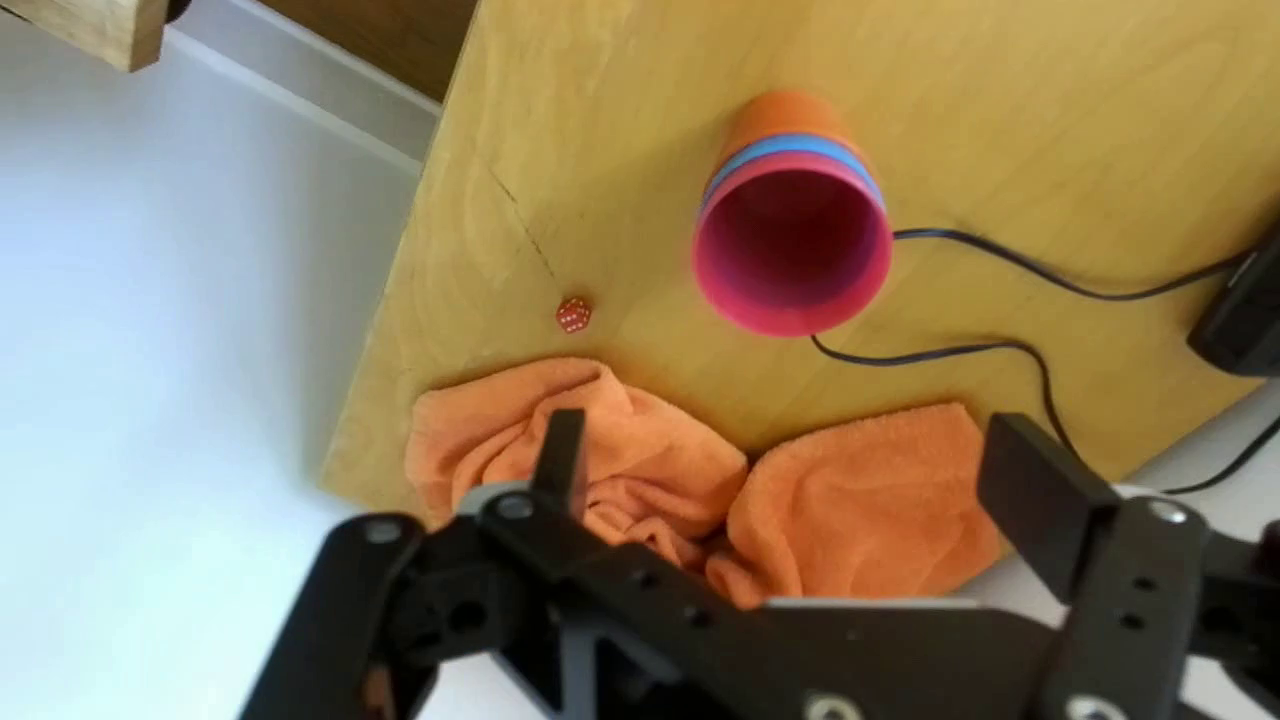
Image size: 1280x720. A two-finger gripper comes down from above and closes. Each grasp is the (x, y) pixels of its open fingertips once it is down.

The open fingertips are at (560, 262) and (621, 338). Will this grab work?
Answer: No

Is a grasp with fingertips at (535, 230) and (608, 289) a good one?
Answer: No

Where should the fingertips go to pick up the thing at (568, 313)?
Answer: [[544, 299], [606, 321]]

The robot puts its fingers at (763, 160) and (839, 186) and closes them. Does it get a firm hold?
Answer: No

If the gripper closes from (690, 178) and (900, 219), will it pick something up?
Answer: Yes

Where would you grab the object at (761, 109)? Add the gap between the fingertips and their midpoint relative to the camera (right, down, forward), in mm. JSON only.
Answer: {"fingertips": [[689, 191], [889, 172]], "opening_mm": 90, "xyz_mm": [65, -83, 336]}

